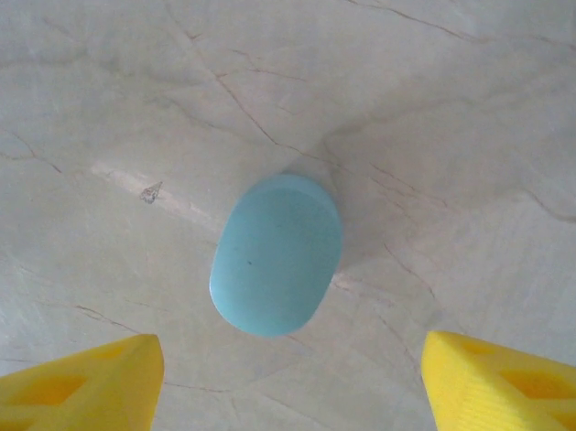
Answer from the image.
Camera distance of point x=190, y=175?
0.138 m
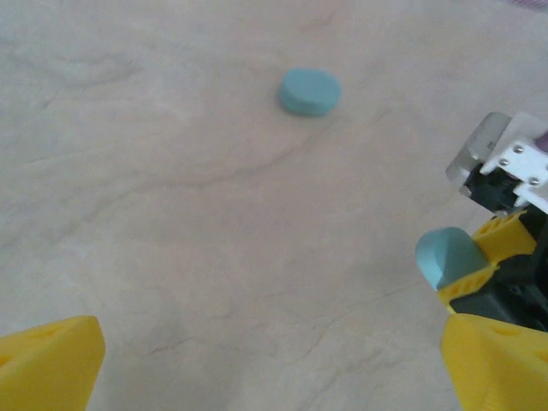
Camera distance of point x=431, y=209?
0.336 m
